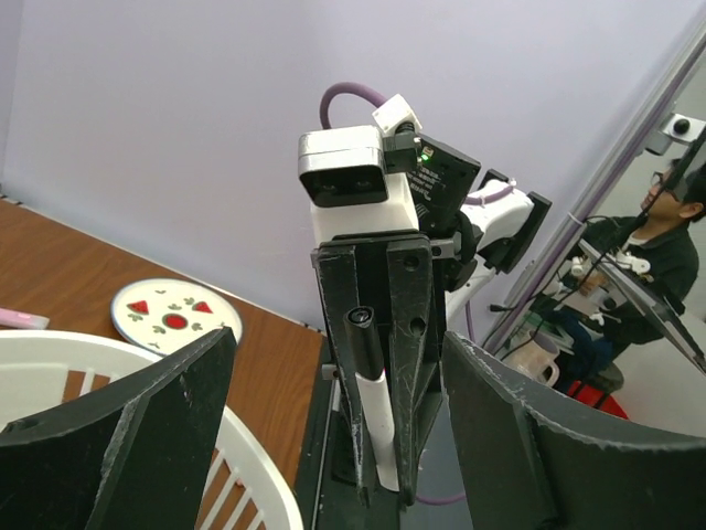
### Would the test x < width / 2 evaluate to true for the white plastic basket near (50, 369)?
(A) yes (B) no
A

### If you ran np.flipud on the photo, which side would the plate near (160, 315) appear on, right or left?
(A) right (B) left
B

